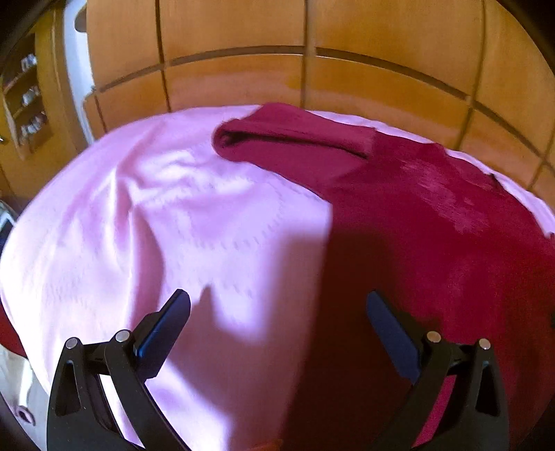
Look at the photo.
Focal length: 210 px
- Where along the depth axis is the pink sheet at pixel (x=156, y=226), counting from the camera?
A. 4 inches B. 7 inches C. 12 inches
- B.
- Identify whichever of pixel (x=177, y=295) and pixel (x=412, y=116) lies farther from the camera.
A. pixel (x=177, y=295) B. pixel (x=412, y=116)
- B.
- Please tell me the depth of pixel (x=142, y=362) as seen from the camera.
A. 1 inch B. 2 inches
- B.
- Estimate depth: pixel (x=189, y=103).
A. 19 inches B. 13 inches
- A.
- From the pink sheet at pixel (x=156, y=226), how far is pixel (x=177, y=295)?
A. 8 inches B. 1 inch C. 2 inches D. 4 inches
- D.
- What's farther from the viewpoint: pixel (x=194, y=170) or pixel (x=335, y=249)?
A. pixel (x=194, y=170) B. pixel (x=335, y=249)
- A.
